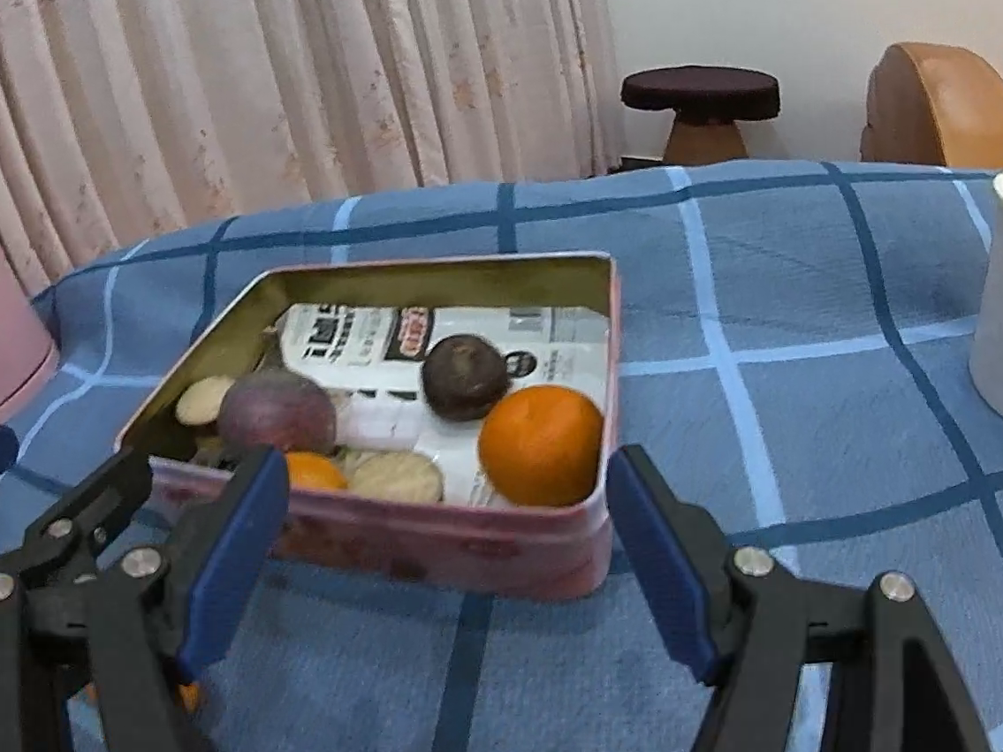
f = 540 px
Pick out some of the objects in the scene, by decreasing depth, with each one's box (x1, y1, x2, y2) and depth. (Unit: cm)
dark round stool: [621, 65, 779, 165]; 161.8 cm
newspaper: [278, 304, 610, 506]; 29.1 cm
beige round food: [175, 376, 234, 428]; 23.8 cm
dark brown round fruit: [421, 334, 511, 422]; 23.5 cm
purple round fruit: [217, 368, 337, 454]; 20.8 cm
orange fruit: [285, 452, 348, 490]; 18.9 cm
beige round food: [350, 452, 443, 504]; 18.2 cm
orange fruit: [478, 385, 604, 507]; 17.6 cm
pink rectangular box: [117, 252, 619, 600]; 14.5 cm

